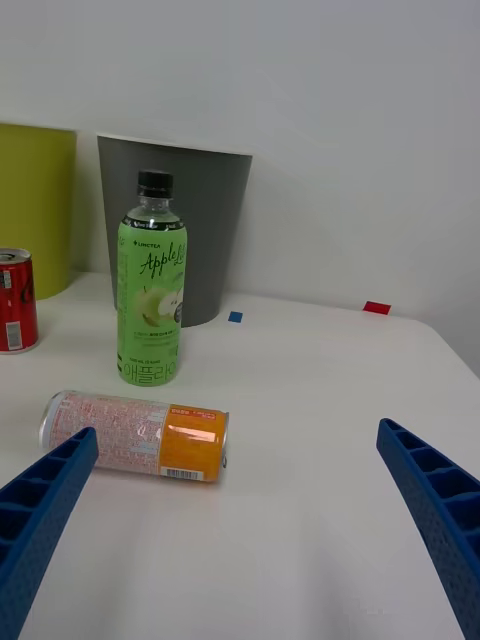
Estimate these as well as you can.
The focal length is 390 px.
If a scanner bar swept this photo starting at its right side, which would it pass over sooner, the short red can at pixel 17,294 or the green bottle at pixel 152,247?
the green bottle
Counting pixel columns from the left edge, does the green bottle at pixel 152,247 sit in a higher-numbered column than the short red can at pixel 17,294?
yes
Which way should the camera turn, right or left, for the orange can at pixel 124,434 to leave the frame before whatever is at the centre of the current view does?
right
